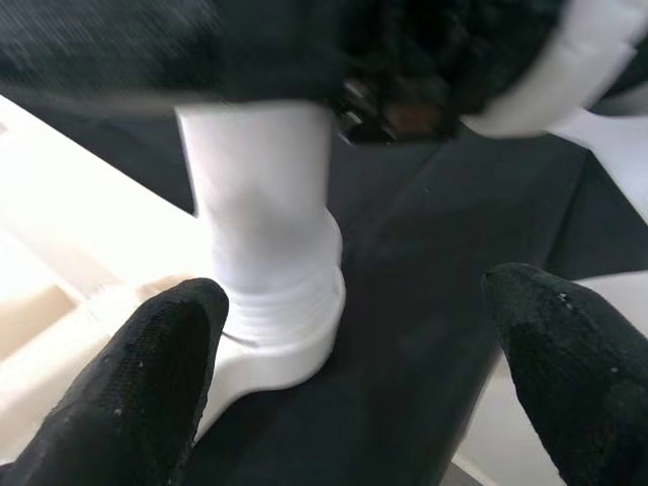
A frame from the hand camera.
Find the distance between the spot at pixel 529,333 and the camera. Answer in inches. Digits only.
3.2
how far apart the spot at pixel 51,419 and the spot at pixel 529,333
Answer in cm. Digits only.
8.3
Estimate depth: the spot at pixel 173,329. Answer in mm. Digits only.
76
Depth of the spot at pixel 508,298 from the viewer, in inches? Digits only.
3.5
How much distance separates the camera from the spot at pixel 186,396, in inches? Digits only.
3.0
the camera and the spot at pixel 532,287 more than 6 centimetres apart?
Yes
